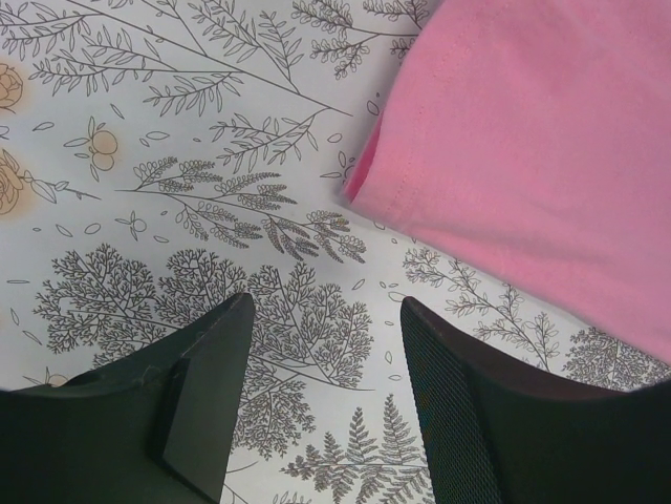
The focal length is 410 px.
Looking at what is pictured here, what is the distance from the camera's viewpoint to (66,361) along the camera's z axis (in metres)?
0.191

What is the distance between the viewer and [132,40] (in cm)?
16.2

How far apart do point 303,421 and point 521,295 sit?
12.7 centimetres

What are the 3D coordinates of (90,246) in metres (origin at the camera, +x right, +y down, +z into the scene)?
(-0.104, -0.004, 0.179)

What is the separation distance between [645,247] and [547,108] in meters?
0.089

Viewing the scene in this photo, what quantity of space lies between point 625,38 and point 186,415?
228 millimetres

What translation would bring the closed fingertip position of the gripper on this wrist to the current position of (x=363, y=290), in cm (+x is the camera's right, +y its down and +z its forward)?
(1.8, -0.2, 4.7)

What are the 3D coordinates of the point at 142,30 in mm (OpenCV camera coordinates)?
(-74, -89, 162)

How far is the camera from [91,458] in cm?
5.6

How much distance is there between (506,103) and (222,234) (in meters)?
0.140

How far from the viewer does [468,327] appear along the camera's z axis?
206mm

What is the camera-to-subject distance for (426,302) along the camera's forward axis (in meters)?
0.201

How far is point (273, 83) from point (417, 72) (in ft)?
0.203

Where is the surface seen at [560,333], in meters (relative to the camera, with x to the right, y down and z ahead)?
(0.121, 0.040, 0.212)

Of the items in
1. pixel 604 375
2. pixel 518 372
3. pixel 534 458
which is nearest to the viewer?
pixel 534 458

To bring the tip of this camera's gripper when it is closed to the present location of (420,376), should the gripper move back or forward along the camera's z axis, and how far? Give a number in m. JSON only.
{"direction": "back", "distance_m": 0.034}

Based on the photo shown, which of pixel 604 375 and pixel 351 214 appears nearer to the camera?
pixel 351 214

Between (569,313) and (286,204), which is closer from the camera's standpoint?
(286,204)

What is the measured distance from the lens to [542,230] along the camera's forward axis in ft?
0.648

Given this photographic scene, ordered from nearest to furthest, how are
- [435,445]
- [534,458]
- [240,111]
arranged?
[534,458] → [435,445] → [240,111]

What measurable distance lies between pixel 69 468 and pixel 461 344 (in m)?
0.079

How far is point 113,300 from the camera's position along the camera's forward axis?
0.186 metres

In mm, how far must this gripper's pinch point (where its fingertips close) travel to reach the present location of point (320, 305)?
47

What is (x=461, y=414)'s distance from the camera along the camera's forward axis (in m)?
0.080

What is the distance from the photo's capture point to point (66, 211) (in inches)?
6.90

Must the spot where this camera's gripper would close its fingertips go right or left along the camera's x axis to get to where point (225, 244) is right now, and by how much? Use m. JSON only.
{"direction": "left", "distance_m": 0.044}

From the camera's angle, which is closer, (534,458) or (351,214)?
(534,458)
